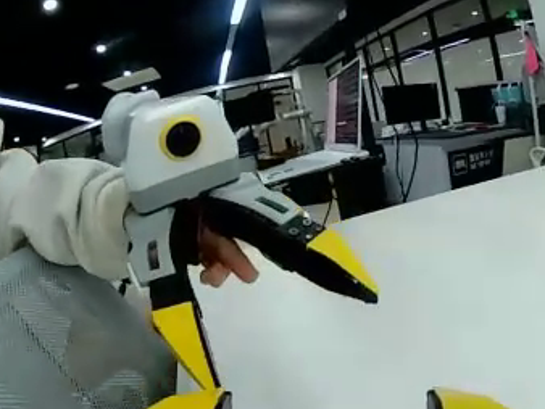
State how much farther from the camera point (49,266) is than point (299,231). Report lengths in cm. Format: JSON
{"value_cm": 9.0}
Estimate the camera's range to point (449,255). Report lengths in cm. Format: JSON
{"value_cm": 42.2}
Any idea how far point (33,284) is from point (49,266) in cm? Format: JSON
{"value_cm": 3.1}
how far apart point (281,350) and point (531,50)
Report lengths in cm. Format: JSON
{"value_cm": 264.7}
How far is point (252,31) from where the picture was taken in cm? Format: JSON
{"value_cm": 448.9}
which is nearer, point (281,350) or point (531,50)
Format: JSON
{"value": "point (281,350)"}
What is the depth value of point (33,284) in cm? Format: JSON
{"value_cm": 25.1}
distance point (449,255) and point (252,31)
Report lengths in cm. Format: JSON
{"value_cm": 484.9}
